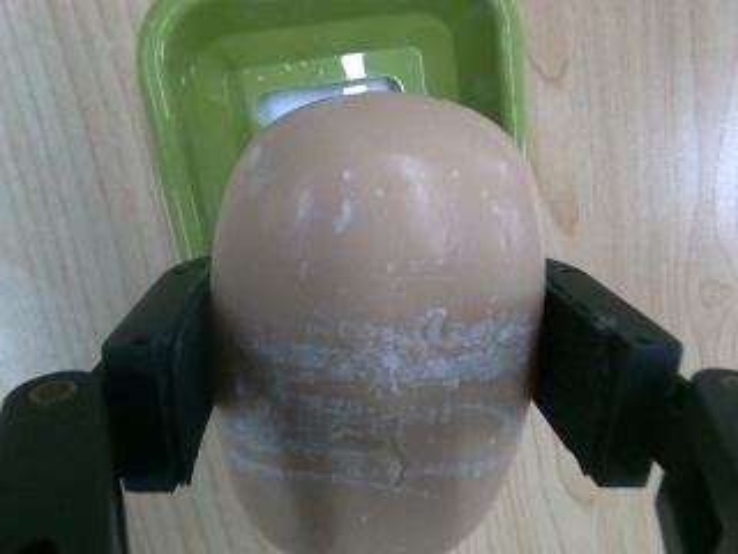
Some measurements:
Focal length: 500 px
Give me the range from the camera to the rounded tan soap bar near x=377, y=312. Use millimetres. 67 mm.
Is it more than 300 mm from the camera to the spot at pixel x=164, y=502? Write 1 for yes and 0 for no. 0
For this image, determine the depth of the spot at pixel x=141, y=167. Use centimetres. 15 cm.
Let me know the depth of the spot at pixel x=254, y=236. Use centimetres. 7 cm.
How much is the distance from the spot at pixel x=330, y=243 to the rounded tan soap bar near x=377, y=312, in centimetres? 1 cm.
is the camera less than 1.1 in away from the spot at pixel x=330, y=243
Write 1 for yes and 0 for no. 0
